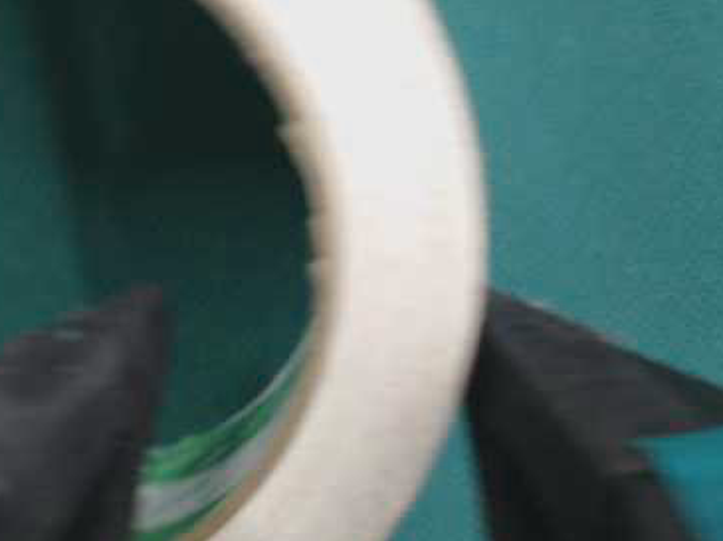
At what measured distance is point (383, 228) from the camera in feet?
0.40

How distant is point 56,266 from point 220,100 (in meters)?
0.04

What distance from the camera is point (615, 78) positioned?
19.4 centimetres

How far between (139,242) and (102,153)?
1.5 cm

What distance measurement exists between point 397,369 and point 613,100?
72mm

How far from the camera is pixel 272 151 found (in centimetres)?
19.3

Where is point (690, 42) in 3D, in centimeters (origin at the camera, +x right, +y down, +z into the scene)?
(4.9, -3.4, 19.3)

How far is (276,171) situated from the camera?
194 millimetres

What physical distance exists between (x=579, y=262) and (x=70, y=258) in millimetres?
79

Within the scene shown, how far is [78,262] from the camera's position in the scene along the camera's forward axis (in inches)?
7.66

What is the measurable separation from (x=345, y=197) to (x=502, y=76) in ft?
0.26

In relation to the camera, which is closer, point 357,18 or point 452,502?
point 357,18

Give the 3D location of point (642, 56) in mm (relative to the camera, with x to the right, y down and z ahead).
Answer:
(42, -32, 193)

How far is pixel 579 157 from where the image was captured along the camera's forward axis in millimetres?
196

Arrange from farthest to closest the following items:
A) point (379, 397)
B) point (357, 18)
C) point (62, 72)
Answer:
point (62, 72) > point (379, 397) > point (357, 18)

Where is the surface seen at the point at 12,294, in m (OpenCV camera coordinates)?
(-0.055, 0.004, 0.195)

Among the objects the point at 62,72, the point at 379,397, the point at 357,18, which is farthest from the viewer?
the point at 62,72

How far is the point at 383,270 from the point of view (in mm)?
125

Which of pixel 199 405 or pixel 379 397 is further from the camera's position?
pixel 199 405

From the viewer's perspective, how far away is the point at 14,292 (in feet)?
0.64

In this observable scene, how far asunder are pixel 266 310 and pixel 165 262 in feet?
0.06

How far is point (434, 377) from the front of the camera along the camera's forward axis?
0.14 metres
